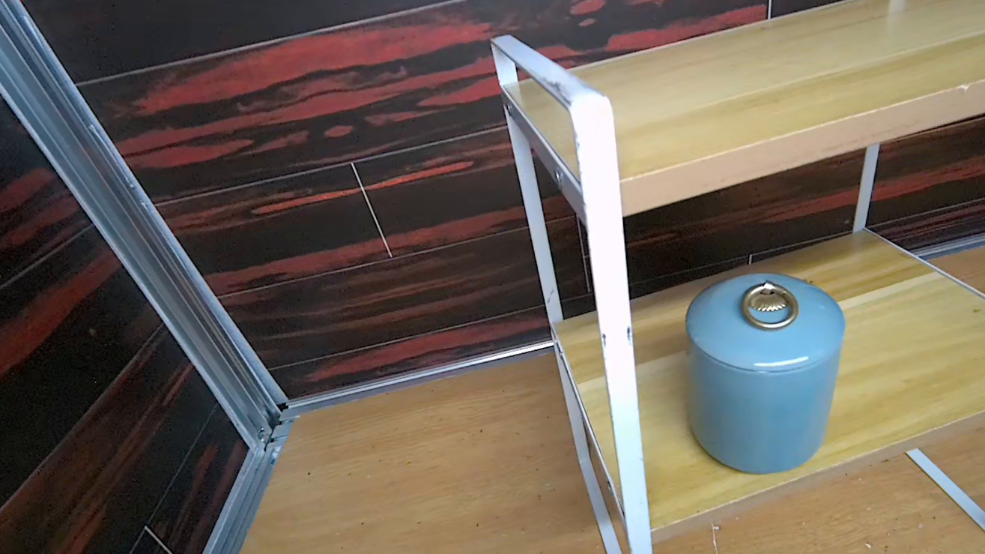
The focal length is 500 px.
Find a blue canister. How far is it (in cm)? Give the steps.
Position in the image: (763, 324)
Endpoints: (765, 274), (765, 472)
Apparent size = 472 - 274 = 198 px
Real size ≈ 9.6 cm
Depth = focal length * real size / apparent size = 500 * 9.6 / 198 = 24.2 cm
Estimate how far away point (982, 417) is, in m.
0.281
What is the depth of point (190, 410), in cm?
56.2
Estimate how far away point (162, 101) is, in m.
0.466
